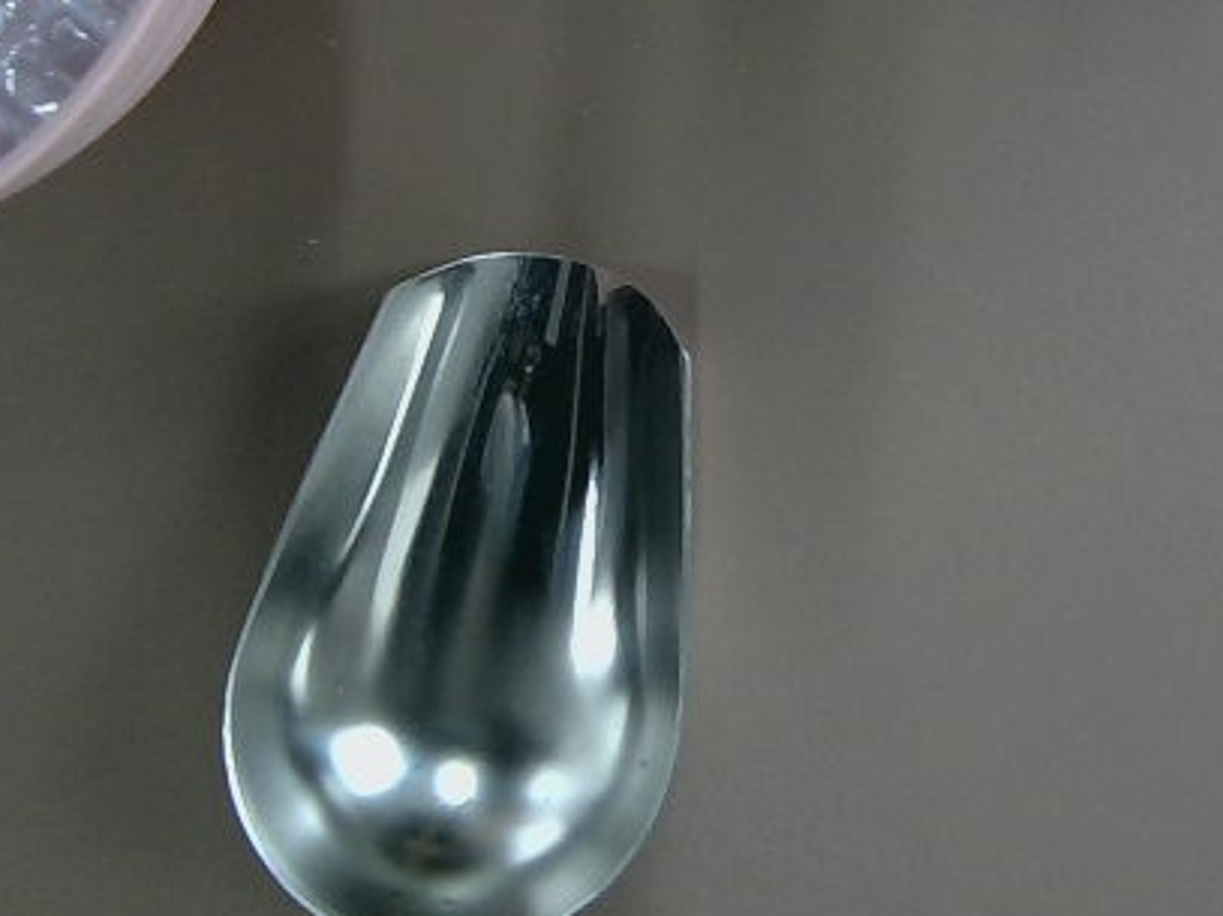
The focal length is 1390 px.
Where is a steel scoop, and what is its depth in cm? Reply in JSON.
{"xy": [458, 662], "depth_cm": 31.1}
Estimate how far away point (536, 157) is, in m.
0.331
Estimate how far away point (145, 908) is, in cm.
34.5
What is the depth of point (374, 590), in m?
0.308
